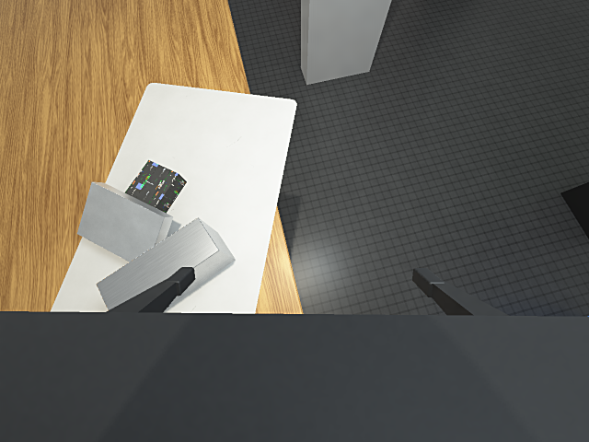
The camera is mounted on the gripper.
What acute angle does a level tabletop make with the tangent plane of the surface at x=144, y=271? 0°
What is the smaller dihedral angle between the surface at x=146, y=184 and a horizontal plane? 0°
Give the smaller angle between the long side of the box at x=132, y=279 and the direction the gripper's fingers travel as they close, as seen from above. 37°
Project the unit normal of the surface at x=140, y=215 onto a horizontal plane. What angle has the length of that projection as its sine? 23°
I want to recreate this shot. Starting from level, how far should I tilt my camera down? 73°
